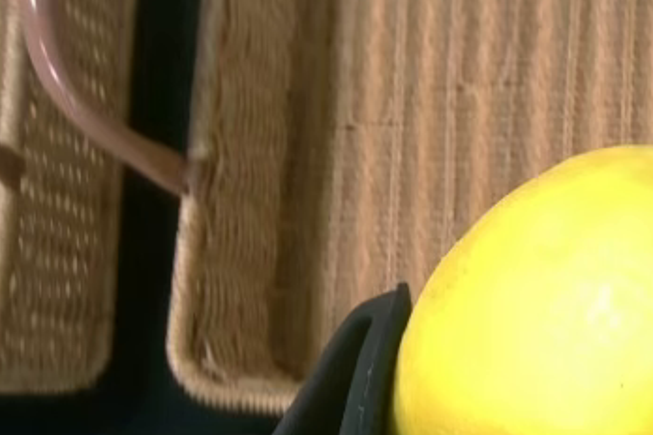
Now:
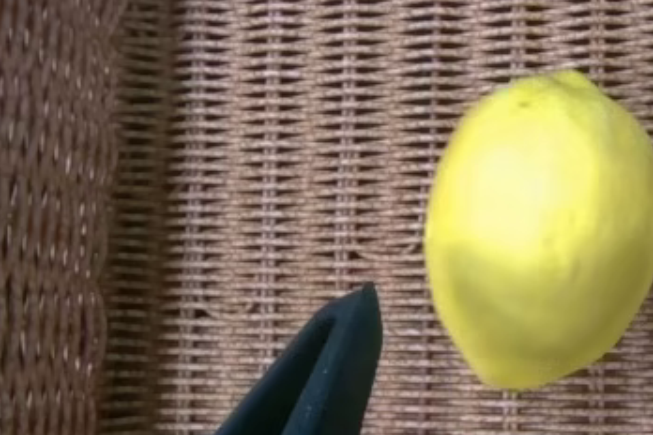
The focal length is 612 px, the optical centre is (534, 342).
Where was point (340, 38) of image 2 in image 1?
out of view
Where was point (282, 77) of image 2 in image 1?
out of view
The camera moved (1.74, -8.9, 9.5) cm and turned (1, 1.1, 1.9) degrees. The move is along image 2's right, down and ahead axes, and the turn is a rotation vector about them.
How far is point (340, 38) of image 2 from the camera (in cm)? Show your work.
Match in image 1: out of view, so can't triangulate
Depth by eye: about 21.7 cm
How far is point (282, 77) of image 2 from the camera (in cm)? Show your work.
Match in image 1: out of view, so can't triangulate
Depth by eye: about 21.9 cm
